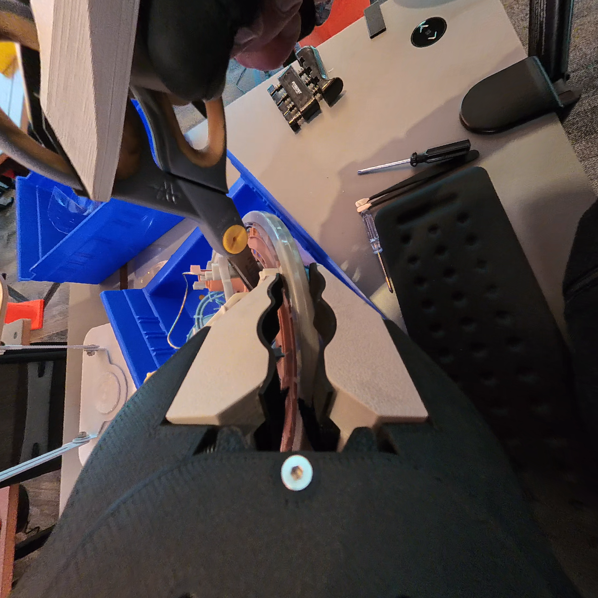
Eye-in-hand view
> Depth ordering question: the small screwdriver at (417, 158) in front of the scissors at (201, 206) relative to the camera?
no
